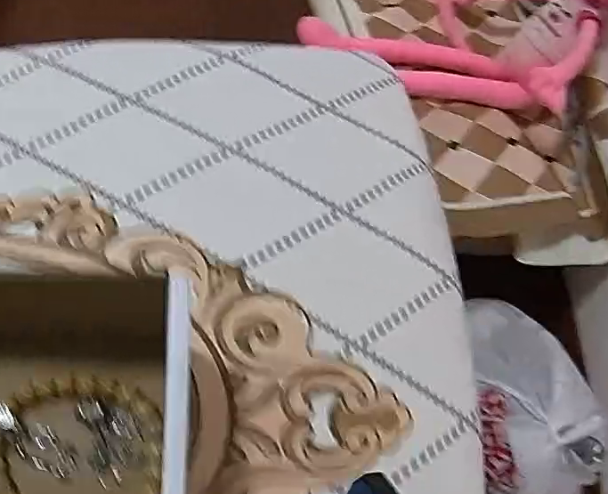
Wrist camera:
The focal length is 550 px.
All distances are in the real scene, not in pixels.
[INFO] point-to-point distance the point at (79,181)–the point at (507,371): 52.0 cm.
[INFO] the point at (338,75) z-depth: 32.2 cm.
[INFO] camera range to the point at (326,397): 22.9 cm.
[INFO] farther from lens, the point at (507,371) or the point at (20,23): The point at (20,23).
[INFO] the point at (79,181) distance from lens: 25.5 cm.
